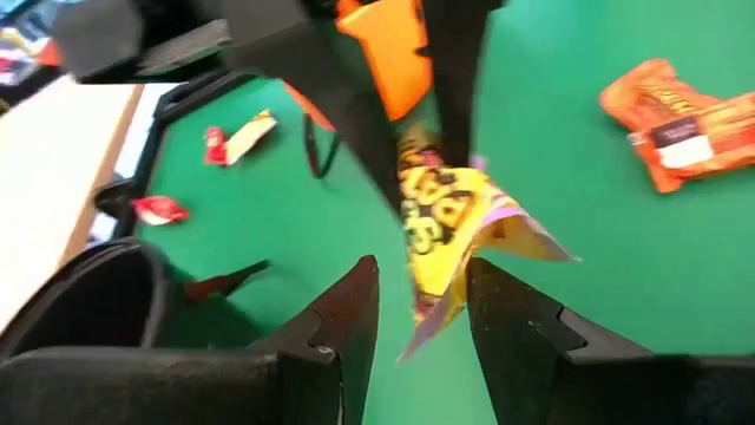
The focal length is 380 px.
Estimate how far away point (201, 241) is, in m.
0.454
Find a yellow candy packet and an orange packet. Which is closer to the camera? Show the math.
Yellow candy packet: pixel (463, 217), depth ≈ 10.9 cm
Orange packet: pixel (698, 146), depth ≈ 24.4 cm
Compare the depths: 10.9 < 24.4
Closer: yellow candy packet
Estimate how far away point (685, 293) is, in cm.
22.7
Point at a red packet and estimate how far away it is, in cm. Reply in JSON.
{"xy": [158, 210], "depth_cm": 49.6}
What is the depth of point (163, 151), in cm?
62.0
